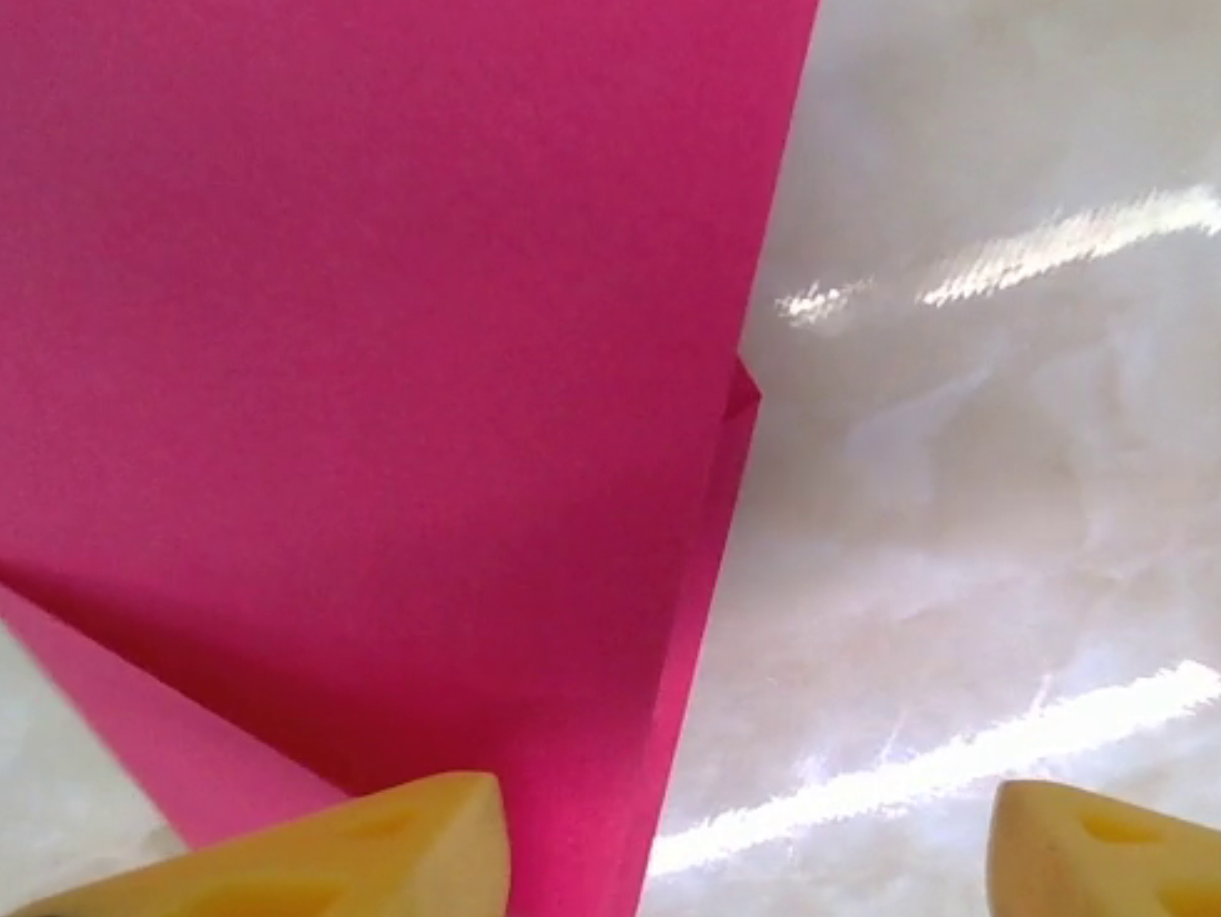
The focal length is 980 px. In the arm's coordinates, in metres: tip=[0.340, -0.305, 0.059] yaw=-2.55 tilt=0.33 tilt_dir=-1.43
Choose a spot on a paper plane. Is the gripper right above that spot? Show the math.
Paper plane: pixel (382, 310)
Where the gripper would land: (706, 674)
Offset right in the image ≈ -0.040 m
Offset up in the image ≈ 0.048 m
Image right, in the arm's axes = (cos(yaw), sin(yaw)) = (cos(-2.55), sin(-2.55)) = (-0.830, -0.558)
Image up, in the arm's axes = (-sin(yaw), cos(yaw)) = (0.558, -0.830)
Move = offset right · image right + offset up · image up = -0.040 · (-0.830, -0.558) + 0.048 · (0.558, -0.830) = (0.060, -0.018) m
Target = tip + move = (0.340, -0.305) + (0.060, -0.018) = (0.400, -0.323) m
Length of the move = √(0.060² + (-0.018)²) = 0.063 m
Lined up (within 0.02 m)? 0.063 ≥ 0.02, so no
